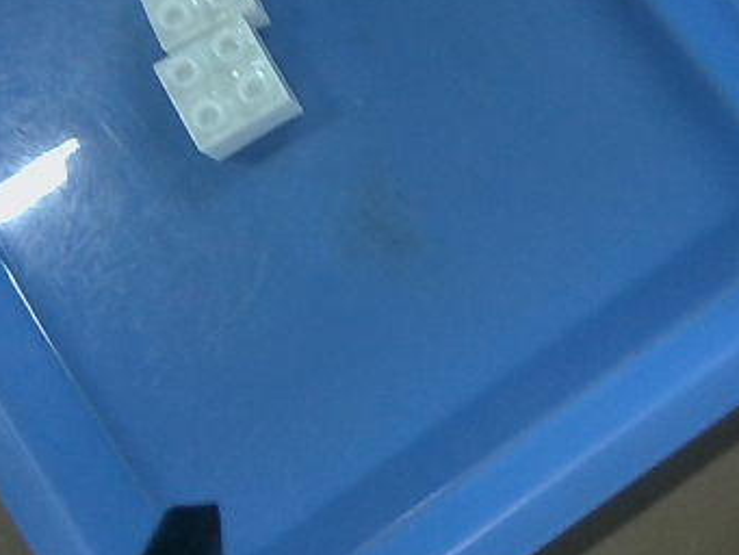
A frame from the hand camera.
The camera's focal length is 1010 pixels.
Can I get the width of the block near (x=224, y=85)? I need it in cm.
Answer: Around 3.2cm, I'd say.
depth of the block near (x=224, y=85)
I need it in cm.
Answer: I'd say 31.0cm.
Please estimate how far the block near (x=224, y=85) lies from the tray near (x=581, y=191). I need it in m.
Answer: Somewhere around 0.115m.
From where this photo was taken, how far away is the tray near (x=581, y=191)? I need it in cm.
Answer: Roughly 31.4cm from the viewpoint.
